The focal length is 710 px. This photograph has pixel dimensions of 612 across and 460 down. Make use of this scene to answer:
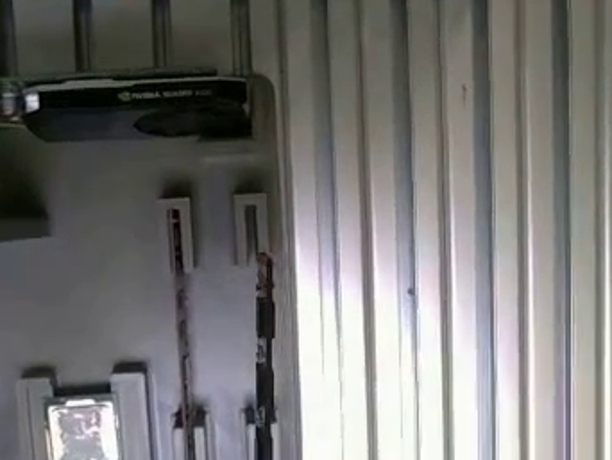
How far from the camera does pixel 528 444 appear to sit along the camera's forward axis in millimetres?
381

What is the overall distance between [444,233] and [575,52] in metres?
0.110

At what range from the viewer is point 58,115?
274 millimetres

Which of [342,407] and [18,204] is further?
[342,407]

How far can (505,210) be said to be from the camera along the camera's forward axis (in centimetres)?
37.4

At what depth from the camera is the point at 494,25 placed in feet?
1.212

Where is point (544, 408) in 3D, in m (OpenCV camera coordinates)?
(0.124, 0.094, 0.381)

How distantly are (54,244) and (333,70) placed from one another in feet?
0.535

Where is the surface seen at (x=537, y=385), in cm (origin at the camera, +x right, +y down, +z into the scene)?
(11.9, 8.2, 38.0)

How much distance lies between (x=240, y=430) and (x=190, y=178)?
0.130 metres

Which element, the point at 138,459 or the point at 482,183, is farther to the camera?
the point at 482,183

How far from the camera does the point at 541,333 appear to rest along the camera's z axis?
14.94 inches

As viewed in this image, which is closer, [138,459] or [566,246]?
[138,459]

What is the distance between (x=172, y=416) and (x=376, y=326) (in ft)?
0.374

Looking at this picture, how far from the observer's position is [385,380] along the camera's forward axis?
0.370 metres

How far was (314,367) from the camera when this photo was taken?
36.5cm

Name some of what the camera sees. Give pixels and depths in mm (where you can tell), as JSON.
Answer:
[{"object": "processor chip", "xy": [83, 434], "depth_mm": 335}, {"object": "ram", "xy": [262, 357]}, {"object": "expansion card", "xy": [126, 110], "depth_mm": 275}, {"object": "gray tray", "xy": [90, 303], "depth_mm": 343}]

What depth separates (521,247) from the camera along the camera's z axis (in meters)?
0.376
